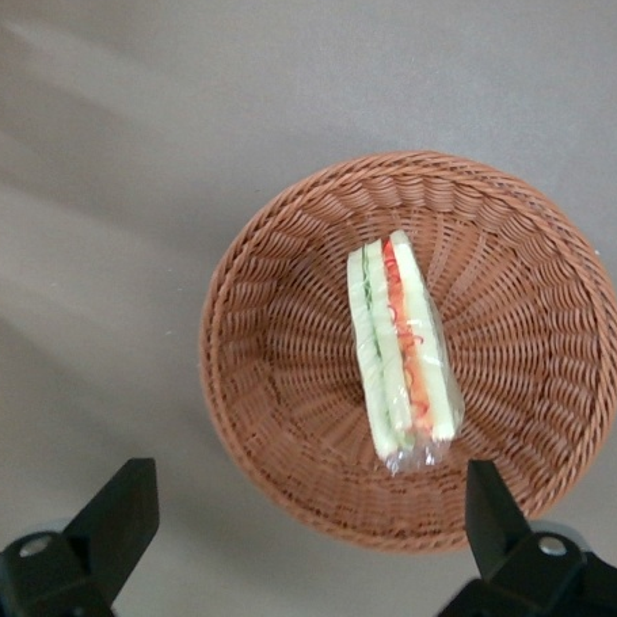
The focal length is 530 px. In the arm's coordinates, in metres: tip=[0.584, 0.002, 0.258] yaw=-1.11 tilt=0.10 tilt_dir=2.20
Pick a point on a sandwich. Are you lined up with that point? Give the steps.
Sandwich: at (402, 357)
Going straight down, the gripper lands at: (361, 330)
Offset right in the picture ≈ 0.026 m
Offset up in the picture ≈ -0.011 m
Picture right, in the arm's axes = (cos(yaw), sin(yaw)) = (cos(-1.11), sin(-1.11)) = (0.445, -0.896)
Picture up, in the arm's axes = (-sin(yaw), cos(yaw)) = (0.896, 0.445)
Move = offset right × picture right + offset up × picture up = 0.026 × (0.445, -0.896) + (-0.011) × (0.896, 0.445) = (0.002, -0.028) m
Goal = tip + move = (0.584, 0.002) + (0.002, -0.028) = (0.586, -0.026) m
Distance to move = √(0.002² + (-0.028)²) = 0.028 m
Lined up (within 0.02 m)? 0.028 ≥ 0.02, so no
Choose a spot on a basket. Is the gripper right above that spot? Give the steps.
Basket: at (532, 288)
Going straight down, the gripper lands at: (361, 330)
Offset right in the picture ≈ 0.121 m
Offset up in the picture ≈ 0.017 m
Picture right, in the arm's axes = (cos(yaw), sin(yaw)) = (cos(-1.11), sin(-1.11)) = (0.445, -0.896)
Picture up, in the arm's axes = (-sin(yaw), cos(yaw)) = (0.896, 0.445)
Move = offset right × picture right + offset up × picture up = 0.121 × (0.445, -0.896) + 0.017 × (0.896, 0.445) = (0.069, -0.101) m
Goal = tip + move = (0.584, 0.002) + (0.069, -0.101) = (0.653, -0.099) m
Distance to move = √(0.069² + (-0.101)²) = 0.122 m
Lined up (within 0.02 m)? 0.122 ≥ 0.02, so no
